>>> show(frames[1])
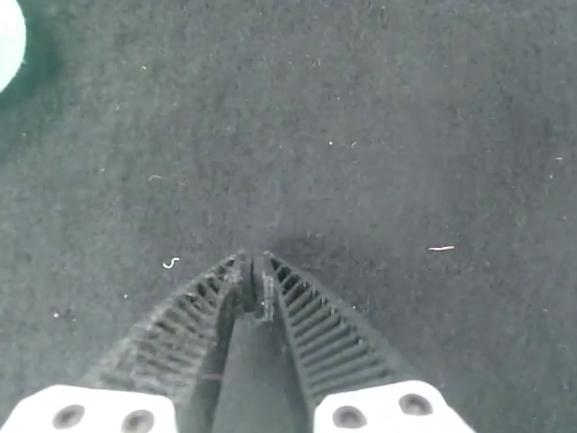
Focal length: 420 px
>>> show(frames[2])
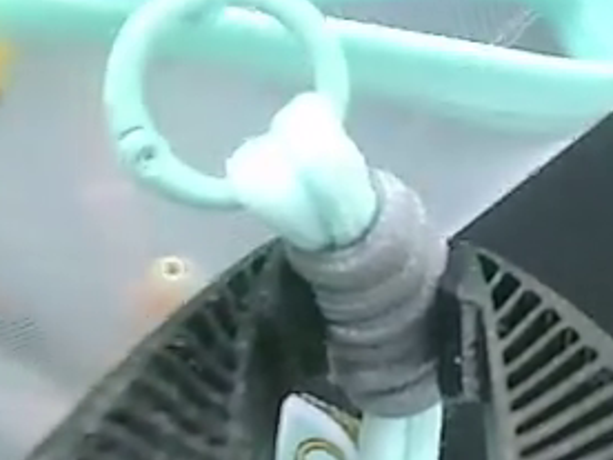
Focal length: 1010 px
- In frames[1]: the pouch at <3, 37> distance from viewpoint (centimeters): 13
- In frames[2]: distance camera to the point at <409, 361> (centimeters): 13
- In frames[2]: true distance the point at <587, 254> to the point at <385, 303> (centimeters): 27
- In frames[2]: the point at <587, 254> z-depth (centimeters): 38
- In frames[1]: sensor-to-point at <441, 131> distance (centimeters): 16
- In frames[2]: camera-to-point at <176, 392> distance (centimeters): 10
